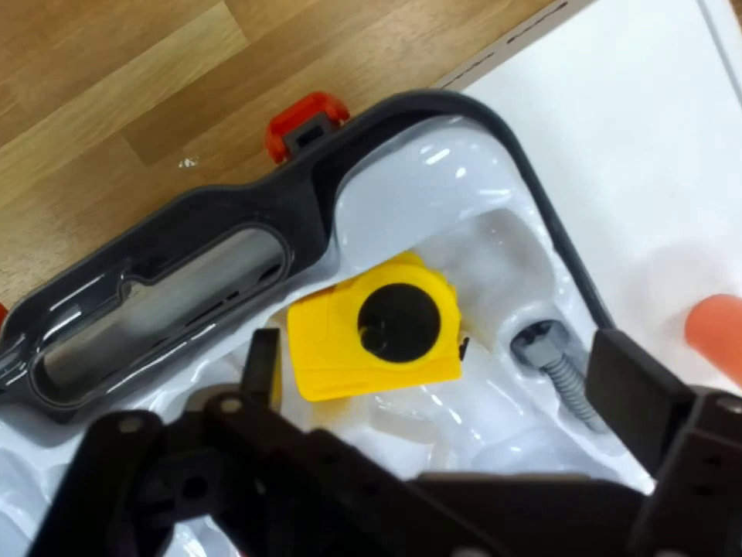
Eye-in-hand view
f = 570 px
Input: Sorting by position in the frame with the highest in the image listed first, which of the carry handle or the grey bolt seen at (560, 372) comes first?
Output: the carry handle
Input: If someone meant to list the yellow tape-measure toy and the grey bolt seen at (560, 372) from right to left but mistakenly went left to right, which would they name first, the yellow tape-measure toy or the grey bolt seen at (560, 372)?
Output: the yellow tape-measure toy
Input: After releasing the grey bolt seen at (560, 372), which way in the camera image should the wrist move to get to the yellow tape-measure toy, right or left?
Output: left
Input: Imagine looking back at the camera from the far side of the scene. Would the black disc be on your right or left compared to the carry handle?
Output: left
